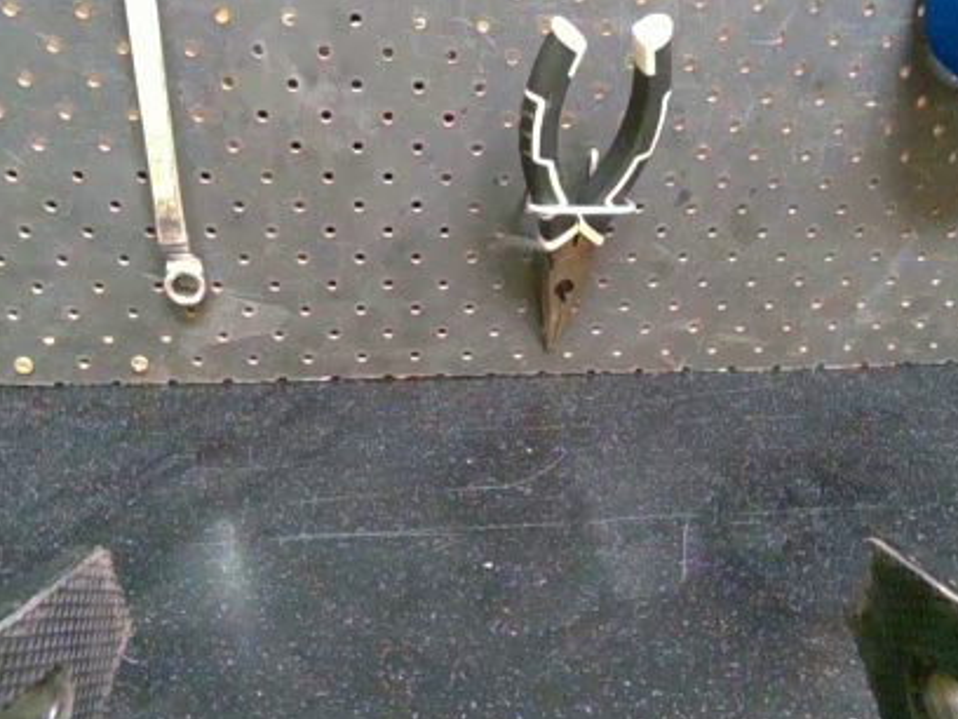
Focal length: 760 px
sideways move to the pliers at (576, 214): Right 29 mm
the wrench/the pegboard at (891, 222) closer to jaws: The wrench
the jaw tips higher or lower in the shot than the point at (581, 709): Higher
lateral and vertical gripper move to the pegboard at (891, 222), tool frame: Right 190 mm and down 55 mm
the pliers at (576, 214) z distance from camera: 316 mm
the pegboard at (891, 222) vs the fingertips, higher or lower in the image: Higher
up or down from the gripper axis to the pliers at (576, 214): Down
